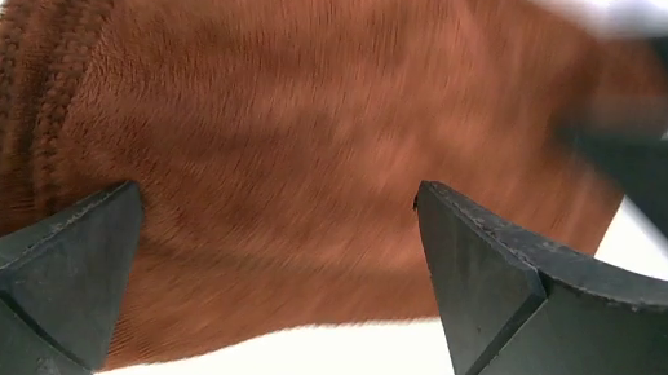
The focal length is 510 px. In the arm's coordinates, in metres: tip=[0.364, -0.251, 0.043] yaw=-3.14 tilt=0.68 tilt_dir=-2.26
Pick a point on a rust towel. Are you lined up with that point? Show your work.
Rust towel: pixel (269, 102)
Where the gripper would land if lowered straight down: (257, 168)
Offset right in the picture ≈ 0.004 m
Offset up in the picture ≈ 0.022 m
Picture right, in the arm's axes = (cos(yaw), sin(yaw)) = (cos(-3.14), sin(-3.14)) = (-1.000, -0.002)
Picture up, in the arm's axes = (-sin(yaw), cos(yaw)) = (0.002, -1.000)
Move = offset right × picture right + offset up × picture up = 0.004 × (-1.000, -0.002) + 0.022 × (0.002, -1.000) = (-0.004, -0.022) m
New position = tip + move = (0.364, -0.251) + (-0.004, -0.022) = (0.360, -0.273) m
Distance to move = √((-0.004)² + (-0.022)²) = 0.022 m
Lined up (within 0.02 m)? 0.022 ≥ 0.02, so no
